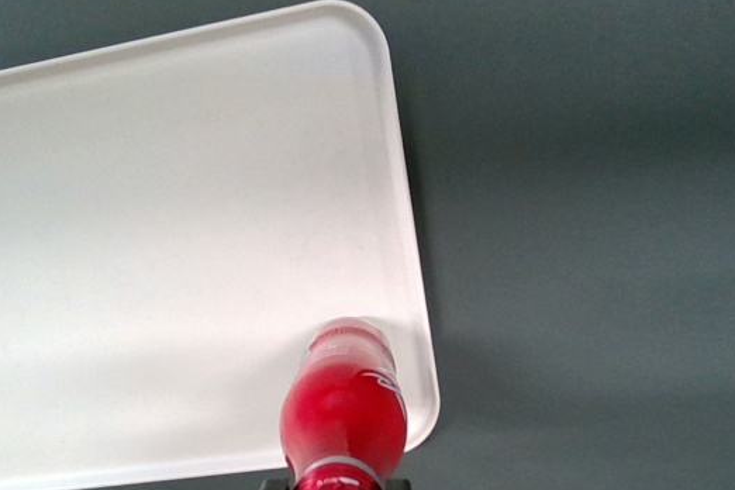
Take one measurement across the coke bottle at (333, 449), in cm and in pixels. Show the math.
True size: about 4.2 cm
Opposite edges: (284, 455), (406, 442)
Size in pixels = sqrt((406 - 284)^2 + (455 - 442)^2) = 123 px
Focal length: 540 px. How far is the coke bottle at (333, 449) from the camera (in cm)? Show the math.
Depth = focal length * true size / size in pixels = 540 * 4.2 / 123 = 18.4 cm
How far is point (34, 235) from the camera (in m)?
0.33
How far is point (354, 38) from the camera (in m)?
0.30
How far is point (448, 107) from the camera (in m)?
0.30
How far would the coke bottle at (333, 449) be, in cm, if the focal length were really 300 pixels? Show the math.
Depth = focal length * true size / size in pixels = 300 * 4.2 / 123 = 10.2 cm
